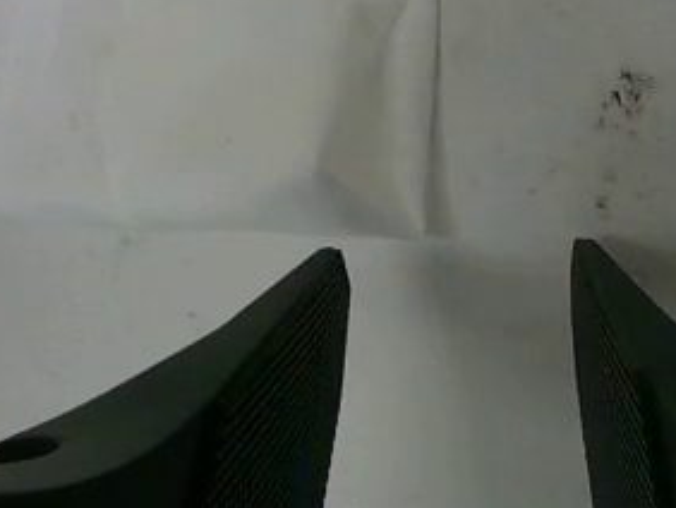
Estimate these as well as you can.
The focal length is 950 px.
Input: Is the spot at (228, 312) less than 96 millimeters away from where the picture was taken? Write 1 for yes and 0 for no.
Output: 0
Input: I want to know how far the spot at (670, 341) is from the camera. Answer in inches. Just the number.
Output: 3.9
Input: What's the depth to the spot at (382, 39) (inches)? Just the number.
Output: 6.6
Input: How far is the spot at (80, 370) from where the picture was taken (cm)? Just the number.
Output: 26.5
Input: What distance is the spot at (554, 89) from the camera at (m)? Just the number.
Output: 0.146
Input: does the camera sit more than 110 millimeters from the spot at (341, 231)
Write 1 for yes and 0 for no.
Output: 1
